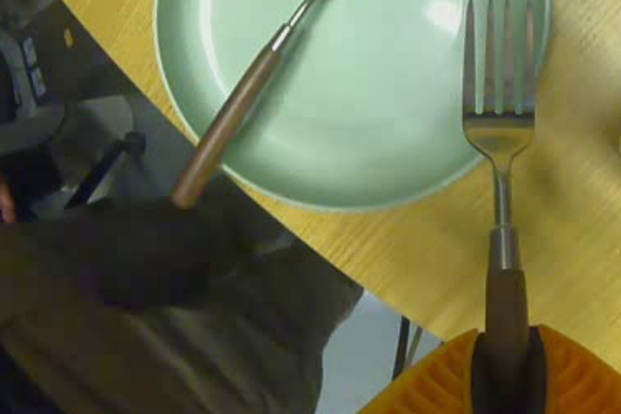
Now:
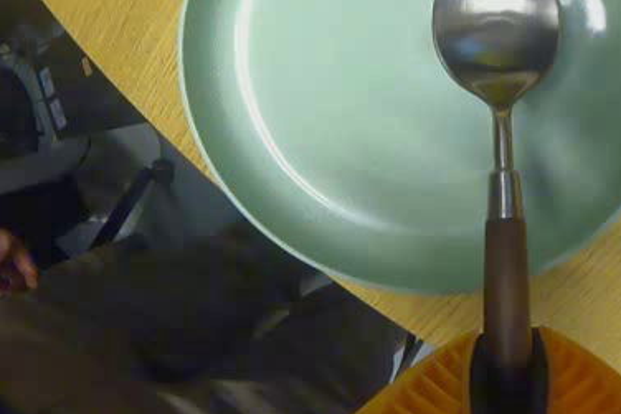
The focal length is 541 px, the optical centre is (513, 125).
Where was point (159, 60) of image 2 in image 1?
[136, 22]
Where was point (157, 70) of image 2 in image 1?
[134, 30]
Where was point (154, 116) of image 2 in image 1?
[133, 72]
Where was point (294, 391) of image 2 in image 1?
[239, 328]
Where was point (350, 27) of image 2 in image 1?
out of view
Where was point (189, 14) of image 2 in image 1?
out of view
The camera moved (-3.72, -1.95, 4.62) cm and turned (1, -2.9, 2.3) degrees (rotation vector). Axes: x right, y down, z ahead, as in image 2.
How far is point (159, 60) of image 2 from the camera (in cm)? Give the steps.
Match in image 1: (136, 22)
Lens distortion: too large to triangulate
Estimated depth ≈ 23.7 cm
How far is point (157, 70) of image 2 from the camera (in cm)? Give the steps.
Match in image 1: (134, 30)
Lens distortion: too large to triangulate
Estimated depth ≈ 23.7 cm
